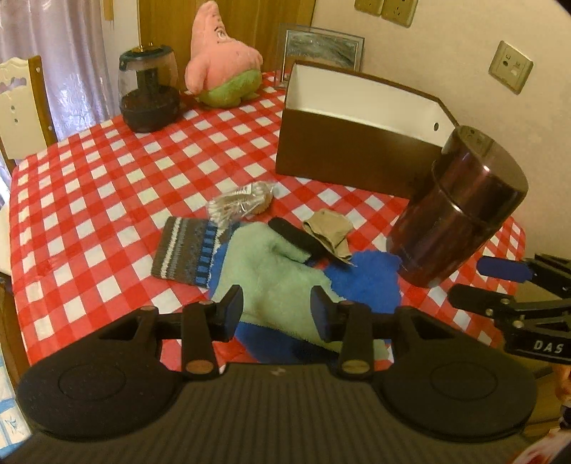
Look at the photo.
the box located at (343, 150) depth beyond point (253, 243) = 11 cm
further back: point (340, 166) or point (464, 107) = Point (464, 107)
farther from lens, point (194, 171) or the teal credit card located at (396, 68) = Not in frame
point (328, 196) distance from viewpoint = 40 cm
